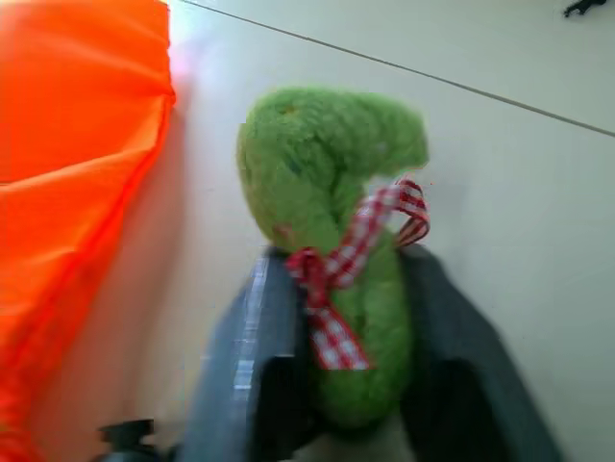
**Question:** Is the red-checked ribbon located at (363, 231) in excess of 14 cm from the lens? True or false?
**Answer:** false

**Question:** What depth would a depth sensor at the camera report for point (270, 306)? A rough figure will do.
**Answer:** Roughly 6 cm from the viewpoint.

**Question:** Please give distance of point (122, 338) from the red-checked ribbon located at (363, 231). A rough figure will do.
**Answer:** Just about 7 cm.

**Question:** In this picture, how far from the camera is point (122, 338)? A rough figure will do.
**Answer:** Roughly 10 cm from the viewpoint.

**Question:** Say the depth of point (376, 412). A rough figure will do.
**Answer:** About 6 cm from the camera.

